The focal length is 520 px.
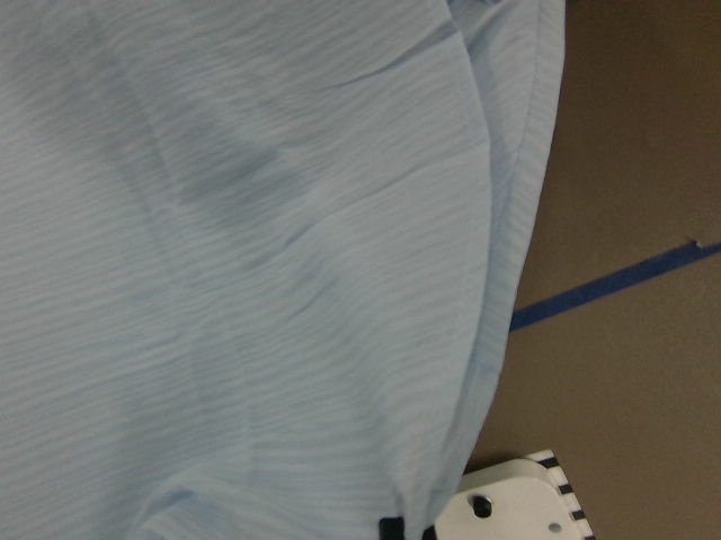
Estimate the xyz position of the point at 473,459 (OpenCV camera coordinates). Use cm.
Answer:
(6.3, 10.8, 29.4)

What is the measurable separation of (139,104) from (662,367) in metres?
0.29

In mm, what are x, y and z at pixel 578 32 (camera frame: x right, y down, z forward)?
(93, -102, 223)

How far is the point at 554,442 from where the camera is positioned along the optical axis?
0.28 metres

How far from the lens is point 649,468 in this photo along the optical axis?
279mm

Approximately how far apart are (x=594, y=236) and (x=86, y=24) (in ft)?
0.87

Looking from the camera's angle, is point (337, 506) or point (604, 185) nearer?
point (337, 506)

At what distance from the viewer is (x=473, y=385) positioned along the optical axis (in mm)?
197

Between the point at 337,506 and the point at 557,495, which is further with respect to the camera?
the point at 557,495

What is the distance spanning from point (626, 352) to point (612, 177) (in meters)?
0.09

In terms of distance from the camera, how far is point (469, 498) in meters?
0.29

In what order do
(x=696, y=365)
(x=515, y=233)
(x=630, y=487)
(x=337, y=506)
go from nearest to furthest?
(x=337, y=506) < (x=515, y=233) < (x=696, y=365) < (x=630, y=487)

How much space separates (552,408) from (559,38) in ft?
0.60

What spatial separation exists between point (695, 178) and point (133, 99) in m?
0.27

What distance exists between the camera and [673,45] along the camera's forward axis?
22.0 centimetres

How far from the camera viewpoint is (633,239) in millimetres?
245

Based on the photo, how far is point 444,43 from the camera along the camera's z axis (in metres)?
0.23

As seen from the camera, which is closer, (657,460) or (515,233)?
(515,233)

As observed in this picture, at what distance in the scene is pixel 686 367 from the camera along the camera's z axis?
0.26 meters

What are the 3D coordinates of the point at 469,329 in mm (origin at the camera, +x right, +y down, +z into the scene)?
(44, 25, 214)

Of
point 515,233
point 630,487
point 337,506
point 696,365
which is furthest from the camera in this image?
point 630,487

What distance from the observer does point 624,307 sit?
0.26 m

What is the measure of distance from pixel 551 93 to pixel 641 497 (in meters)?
0.22
